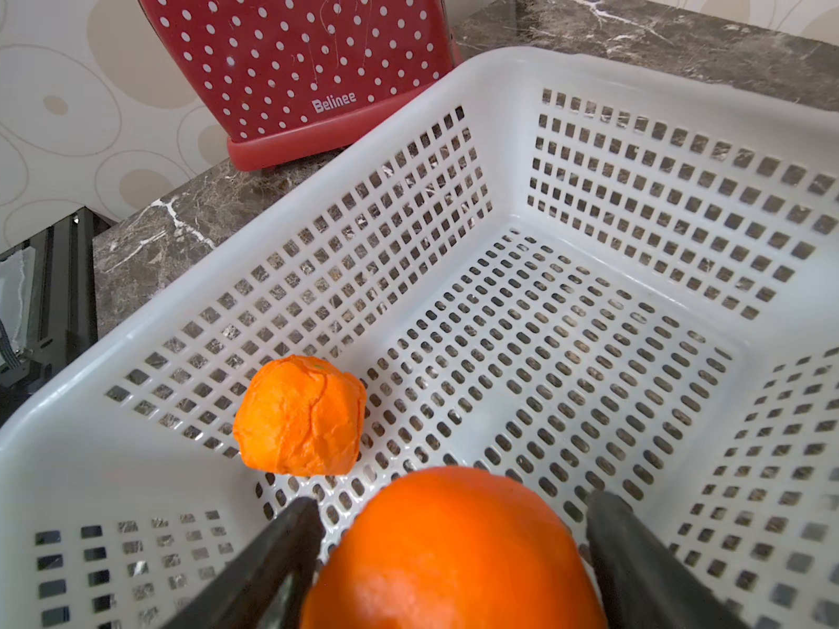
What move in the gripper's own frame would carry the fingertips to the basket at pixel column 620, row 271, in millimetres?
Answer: Right by 114 mm; up by 2 mm; forward by 170 mm.
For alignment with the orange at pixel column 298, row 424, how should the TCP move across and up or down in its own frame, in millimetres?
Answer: Left by 76 mm; down by 34 mm.
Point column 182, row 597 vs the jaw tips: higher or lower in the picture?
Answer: Lower.
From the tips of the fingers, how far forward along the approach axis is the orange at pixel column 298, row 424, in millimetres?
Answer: 68 mm.
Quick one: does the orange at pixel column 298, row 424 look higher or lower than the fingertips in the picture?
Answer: Higher.
